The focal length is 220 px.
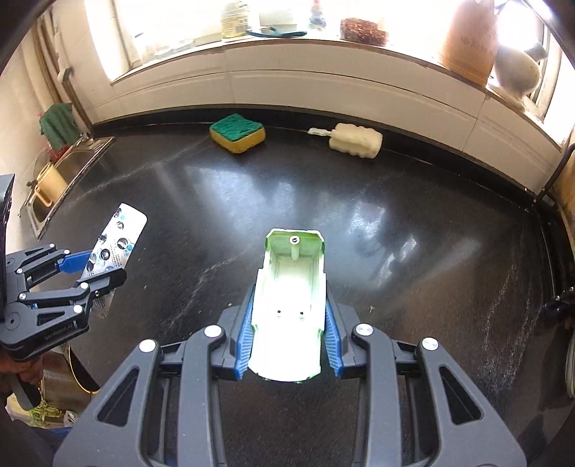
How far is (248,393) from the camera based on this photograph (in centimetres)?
16.5

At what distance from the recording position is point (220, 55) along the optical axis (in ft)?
0.950

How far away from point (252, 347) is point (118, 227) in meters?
0.175

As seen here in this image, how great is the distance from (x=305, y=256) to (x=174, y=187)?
28.5 centimetres

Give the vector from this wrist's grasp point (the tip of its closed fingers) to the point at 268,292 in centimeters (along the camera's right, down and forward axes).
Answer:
(-1.2, -0.8, -2.2)

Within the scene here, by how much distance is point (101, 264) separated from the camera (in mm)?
147

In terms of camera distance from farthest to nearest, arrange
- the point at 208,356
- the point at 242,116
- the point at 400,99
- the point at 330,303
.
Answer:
the point at 242,116, the point at 400,99, the point at 330,303, the point at 208,356

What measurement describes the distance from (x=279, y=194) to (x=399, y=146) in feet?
0.741

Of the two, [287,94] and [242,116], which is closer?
[287,94]

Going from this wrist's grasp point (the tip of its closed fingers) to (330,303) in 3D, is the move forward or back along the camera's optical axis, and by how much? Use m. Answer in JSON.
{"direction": "back", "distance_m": 0.032}

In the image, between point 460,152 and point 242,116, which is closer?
point 460,152

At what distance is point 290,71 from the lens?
294mm

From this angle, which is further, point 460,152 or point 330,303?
point 460,152

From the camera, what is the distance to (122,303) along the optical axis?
0.214 meters

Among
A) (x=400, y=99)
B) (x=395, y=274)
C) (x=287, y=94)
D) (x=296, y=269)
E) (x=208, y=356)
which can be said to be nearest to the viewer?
(x=208, y=356)

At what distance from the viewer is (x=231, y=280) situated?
0.751 feet

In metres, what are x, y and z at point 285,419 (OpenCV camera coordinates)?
(-0.004, 0.169, 0.150)

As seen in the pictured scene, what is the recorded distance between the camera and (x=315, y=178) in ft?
0.996

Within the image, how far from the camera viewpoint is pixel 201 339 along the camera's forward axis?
7.0 centimetres

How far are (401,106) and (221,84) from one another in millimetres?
337

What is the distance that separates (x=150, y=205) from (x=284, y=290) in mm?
295

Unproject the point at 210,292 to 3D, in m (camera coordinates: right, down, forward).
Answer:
(-0.085, 0.062, 0.222)

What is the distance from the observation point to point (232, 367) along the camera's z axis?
0.205 feet

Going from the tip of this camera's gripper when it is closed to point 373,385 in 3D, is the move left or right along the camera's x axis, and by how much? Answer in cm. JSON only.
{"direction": "right", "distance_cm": 2.3}

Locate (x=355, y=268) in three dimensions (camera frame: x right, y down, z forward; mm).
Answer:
(71, 35, 229)

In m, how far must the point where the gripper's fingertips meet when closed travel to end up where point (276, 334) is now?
0.035

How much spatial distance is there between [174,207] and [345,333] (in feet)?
0.976
